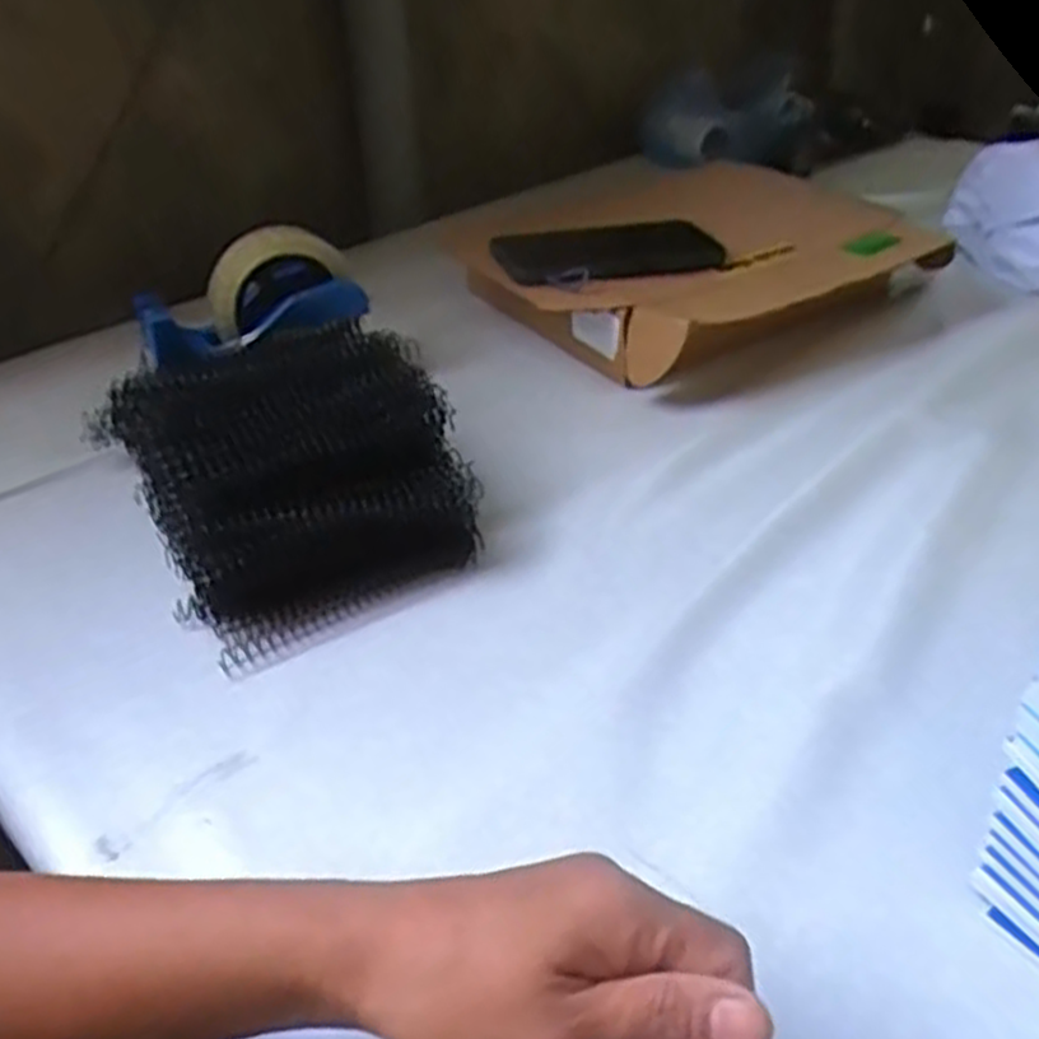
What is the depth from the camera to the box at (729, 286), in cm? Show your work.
Edges: (440, 228), (953, 254)
True size across the view ≈ 42.4 cm
Apparent size = √((953 - 440)² + (254 - 228)²) = 514 px
Focal length ≈ 960 px
Distance from the camera = focal length · true size / apparent size = 960 · 42.4 / 514 = 79.2 cm
